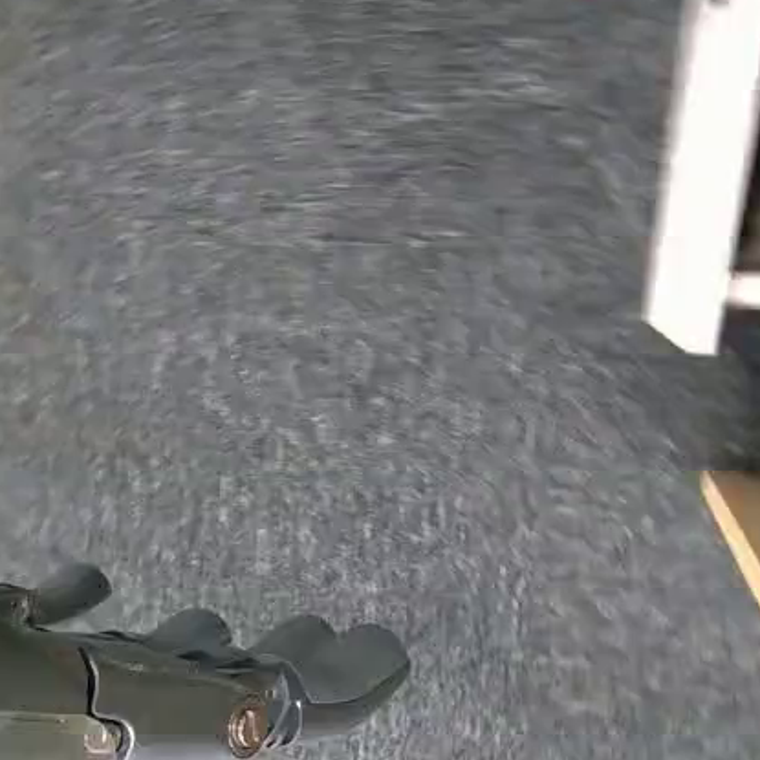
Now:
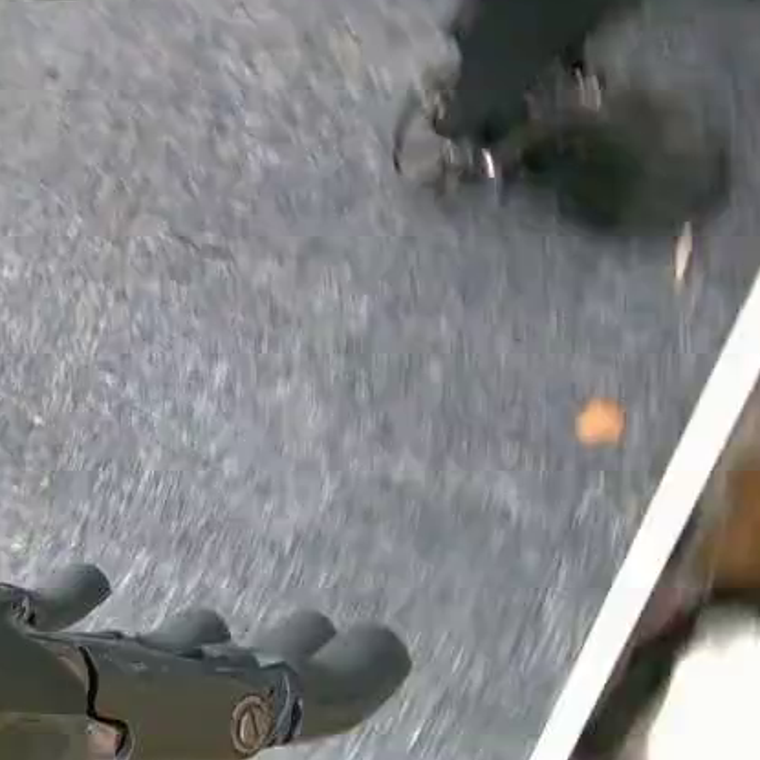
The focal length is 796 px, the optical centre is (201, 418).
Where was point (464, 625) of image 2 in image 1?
[529, 233]
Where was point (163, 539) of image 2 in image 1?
[181, 308]
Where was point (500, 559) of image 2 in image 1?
[545, 152]
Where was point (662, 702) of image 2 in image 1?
out of view
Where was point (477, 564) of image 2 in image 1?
[522, 169]
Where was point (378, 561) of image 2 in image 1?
[419, 216]
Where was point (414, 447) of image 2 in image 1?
[417, 85]
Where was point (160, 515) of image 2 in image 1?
[168, 286]
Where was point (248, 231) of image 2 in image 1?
out of view
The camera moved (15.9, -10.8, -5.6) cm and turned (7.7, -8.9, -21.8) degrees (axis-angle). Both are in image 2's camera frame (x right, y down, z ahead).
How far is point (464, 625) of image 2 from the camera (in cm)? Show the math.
Same point in image 1: (529, 233)
Lens distortion: small
Without the rotation = (529, 233) rotated by (-7.7, 8.9, 21.8) degrees = (707, 498)
Parallax in x = 707 − 464 = 243 px
Pixels from centre = 707 − 201 = 506 px
Depth = (focal length × move right − pixels from centre × move ahead) ÷ parallax = (796 × 15.9 − 506 × (-5.6)) ÷ 243 = (12656.4 − (-2833.6)) ÷ 243 = 15490 ÷ 243 = 63.7 cm
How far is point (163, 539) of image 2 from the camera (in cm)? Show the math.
Same point in image 1: (181, 308)
Lens distortion: small
Without the rotation = (181, 308) rotated by (-7.7, 8.9, 21.8) degrees = (324, 437)
Parallax in x = 324 − 163 = 161 px
Pixels from centre = 324 − 201 = 123 px
Depth = (focal length × move right − pixels from centre × move ahead) ÷ parallax = (796 × 15.9 − 123 × (-5.6)) ÷ 161 = (12656.4 − (-688.8)) ÷ 161 = 13345.2 ÷ 161 = 82.9 cm
